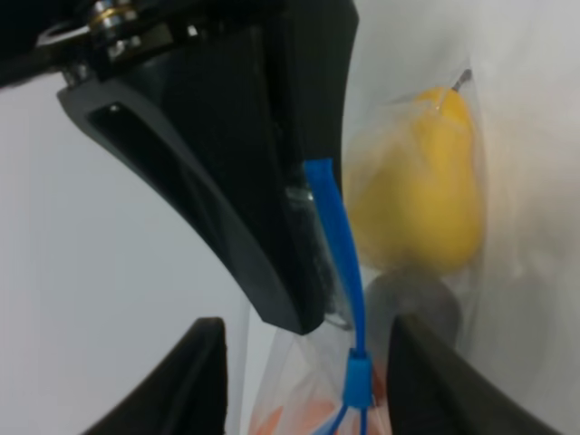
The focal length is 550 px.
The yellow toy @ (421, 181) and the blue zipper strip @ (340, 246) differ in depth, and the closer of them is the blue zipper strip.
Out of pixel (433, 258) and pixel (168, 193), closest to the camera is pixel (168, 193).
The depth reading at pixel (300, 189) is 94 millimetres.
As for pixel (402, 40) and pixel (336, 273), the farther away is pixel (402, 40).
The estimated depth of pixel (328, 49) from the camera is 90 millimetres.
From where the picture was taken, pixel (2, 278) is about 385 millimetres away.
